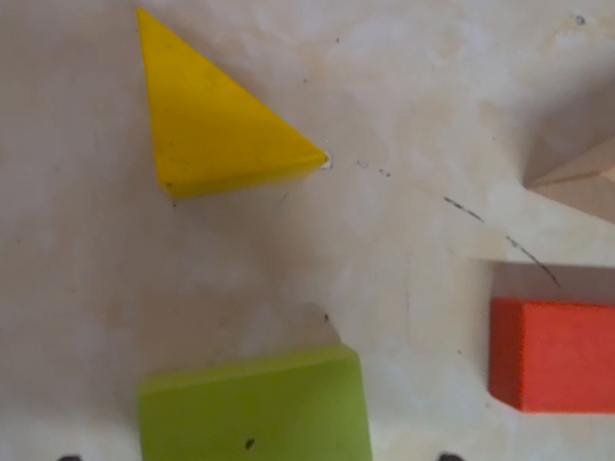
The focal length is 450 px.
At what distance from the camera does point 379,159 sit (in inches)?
5.71

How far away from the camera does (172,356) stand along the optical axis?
0.13 meters

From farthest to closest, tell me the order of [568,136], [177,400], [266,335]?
[568,136] → [266,335] → [177,400]

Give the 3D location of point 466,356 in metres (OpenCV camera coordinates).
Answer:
(0.048, 0.037, 0.148)

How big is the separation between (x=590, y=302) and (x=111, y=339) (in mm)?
150

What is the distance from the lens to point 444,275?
5.83 inches

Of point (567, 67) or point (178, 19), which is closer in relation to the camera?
point (178, 19)

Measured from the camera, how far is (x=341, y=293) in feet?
0.46

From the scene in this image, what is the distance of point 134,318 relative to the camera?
12.6 cm

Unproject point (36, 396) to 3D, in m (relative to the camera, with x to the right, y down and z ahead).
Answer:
(-0.076, 0.044, 0.120)

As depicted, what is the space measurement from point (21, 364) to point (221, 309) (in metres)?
0.06

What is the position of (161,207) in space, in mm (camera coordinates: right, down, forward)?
(-43, -6, 129)

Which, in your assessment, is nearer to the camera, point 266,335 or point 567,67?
point 266,335

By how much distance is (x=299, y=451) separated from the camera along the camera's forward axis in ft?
0.40

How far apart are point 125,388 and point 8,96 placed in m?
0.09

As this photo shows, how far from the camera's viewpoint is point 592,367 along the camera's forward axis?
14.1 cm

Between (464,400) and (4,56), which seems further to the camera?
(464,400)

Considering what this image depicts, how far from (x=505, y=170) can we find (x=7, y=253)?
6.03 inches

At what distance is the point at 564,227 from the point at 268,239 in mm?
97

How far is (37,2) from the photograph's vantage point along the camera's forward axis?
124 millimetres

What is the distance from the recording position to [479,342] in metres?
0.15

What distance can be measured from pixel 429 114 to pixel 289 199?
5.2 centimetres

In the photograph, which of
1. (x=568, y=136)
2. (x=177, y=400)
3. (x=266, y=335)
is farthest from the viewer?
(x=568, y=136)
